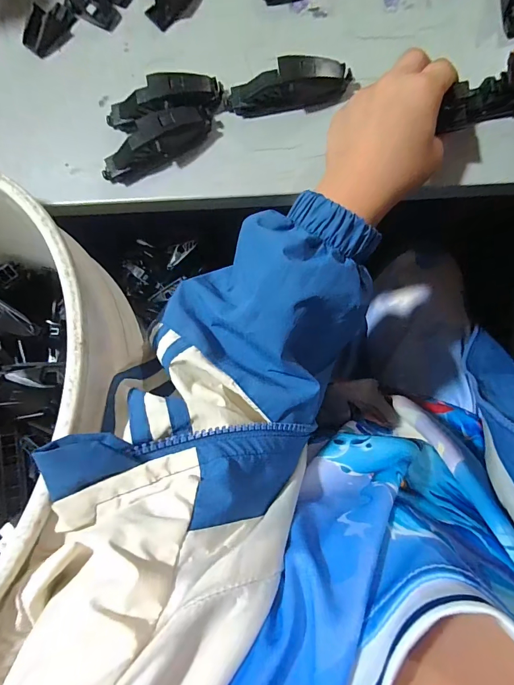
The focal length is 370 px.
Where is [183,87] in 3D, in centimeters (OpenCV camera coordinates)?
(-4.7, -16.4, 23.6)

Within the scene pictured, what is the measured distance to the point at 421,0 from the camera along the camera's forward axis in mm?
242

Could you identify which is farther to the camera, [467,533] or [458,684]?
[467,533]

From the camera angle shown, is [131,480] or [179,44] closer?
[131,480]

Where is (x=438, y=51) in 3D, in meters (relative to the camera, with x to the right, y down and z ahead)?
(0.117, -0.187, 0.235)

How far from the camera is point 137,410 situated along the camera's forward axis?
0.174 m

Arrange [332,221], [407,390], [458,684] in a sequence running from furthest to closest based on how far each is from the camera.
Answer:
[407,390], [332,221], [458,684]

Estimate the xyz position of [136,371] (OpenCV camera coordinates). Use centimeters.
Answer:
(-7.1, 1.7, 21.5)

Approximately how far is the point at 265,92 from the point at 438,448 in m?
0.248

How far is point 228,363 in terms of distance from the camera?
19.9 centimetres

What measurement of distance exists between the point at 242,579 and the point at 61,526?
78 millimetres

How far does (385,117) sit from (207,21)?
16.6cm

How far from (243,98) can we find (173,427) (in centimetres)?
21.2

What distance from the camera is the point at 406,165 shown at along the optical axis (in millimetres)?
192

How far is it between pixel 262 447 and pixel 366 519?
0.055 m

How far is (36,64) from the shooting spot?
0.273 meters

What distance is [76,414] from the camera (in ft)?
0.516

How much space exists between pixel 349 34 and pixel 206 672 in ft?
1.119

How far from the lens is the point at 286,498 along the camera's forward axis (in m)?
0.171

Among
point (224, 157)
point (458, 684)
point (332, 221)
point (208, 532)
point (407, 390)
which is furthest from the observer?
point (407, 390)

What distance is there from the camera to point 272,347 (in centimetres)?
18.4

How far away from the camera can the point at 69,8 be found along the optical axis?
0.269m

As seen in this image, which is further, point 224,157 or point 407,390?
point 407,390
